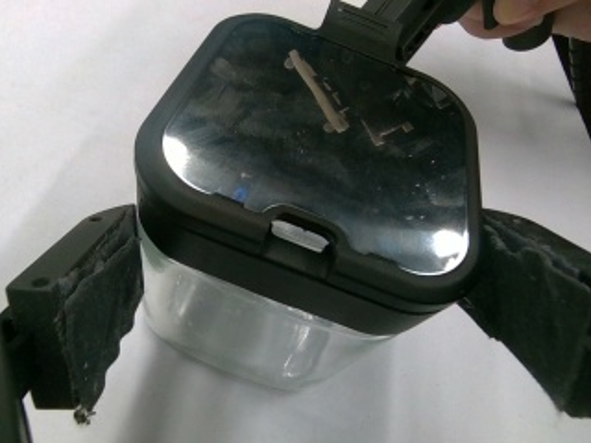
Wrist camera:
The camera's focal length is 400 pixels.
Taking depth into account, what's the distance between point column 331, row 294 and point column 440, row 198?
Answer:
32 mm
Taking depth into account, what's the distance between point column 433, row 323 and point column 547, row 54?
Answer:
318 mm
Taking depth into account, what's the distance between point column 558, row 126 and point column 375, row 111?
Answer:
268 mm
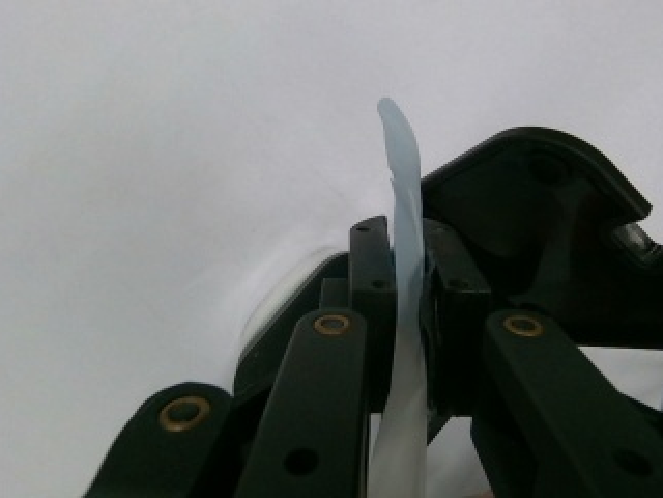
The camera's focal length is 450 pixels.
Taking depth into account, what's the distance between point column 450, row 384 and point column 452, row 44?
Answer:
221 mm
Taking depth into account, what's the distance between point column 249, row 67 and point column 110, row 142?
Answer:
77 mm
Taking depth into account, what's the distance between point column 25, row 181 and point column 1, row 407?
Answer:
106 mm
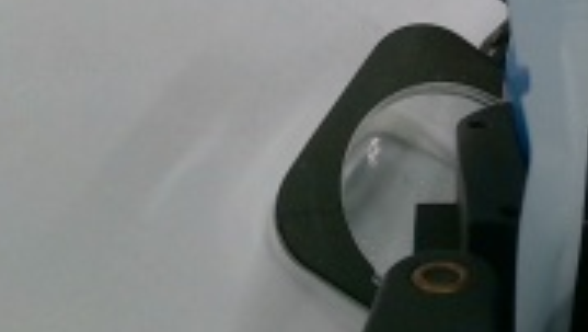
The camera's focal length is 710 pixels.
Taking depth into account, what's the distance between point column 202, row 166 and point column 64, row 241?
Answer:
49 mm
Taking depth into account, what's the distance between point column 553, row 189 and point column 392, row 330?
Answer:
28 mm
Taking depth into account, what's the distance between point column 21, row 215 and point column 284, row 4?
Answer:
114 mm
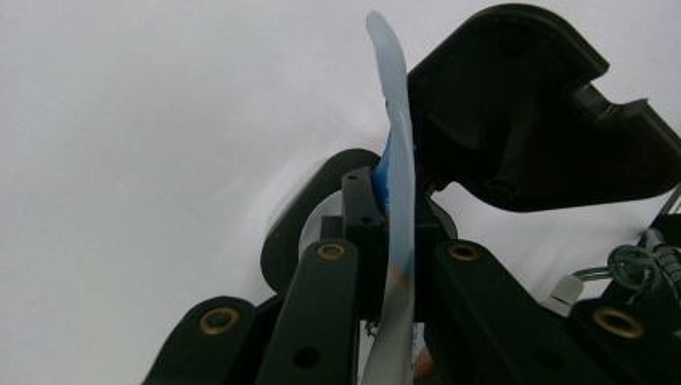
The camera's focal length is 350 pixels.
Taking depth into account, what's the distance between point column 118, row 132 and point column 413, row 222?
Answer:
199 mm
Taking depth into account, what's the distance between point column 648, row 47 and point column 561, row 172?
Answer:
258 mm
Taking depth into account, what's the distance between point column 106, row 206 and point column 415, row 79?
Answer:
196 mm
